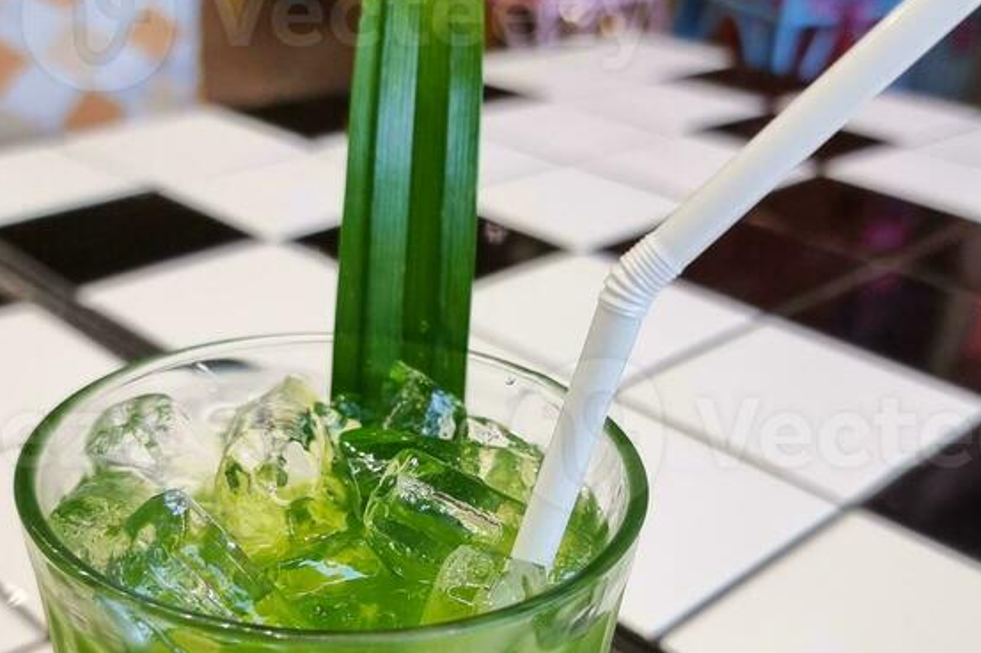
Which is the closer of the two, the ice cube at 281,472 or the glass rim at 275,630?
the glass rim
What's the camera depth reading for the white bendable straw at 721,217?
roughly 255 mm
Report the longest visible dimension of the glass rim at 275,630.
roughly 83 mm
